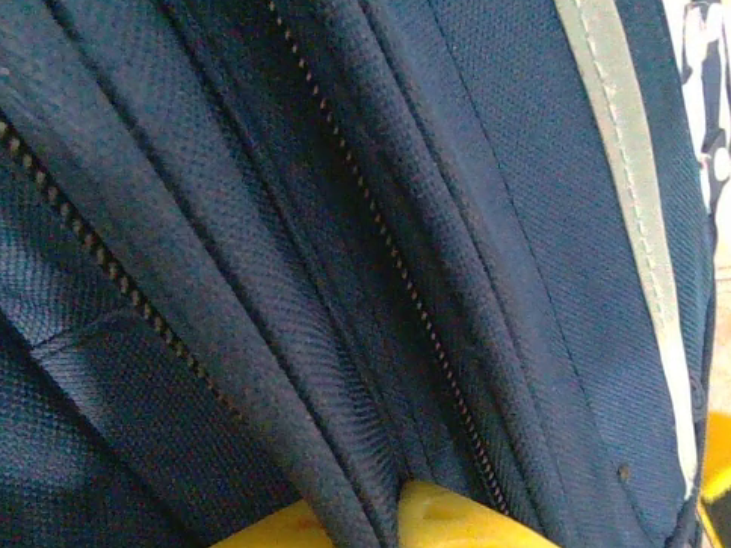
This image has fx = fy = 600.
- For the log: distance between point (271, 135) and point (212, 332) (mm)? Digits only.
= 26
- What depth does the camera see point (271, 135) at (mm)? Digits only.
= 72
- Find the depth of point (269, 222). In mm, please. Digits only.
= 69
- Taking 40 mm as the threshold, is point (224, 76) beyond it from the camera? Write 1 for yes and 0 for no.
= 1
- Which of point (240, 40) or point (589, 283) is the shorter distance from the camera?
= point (240, 40)
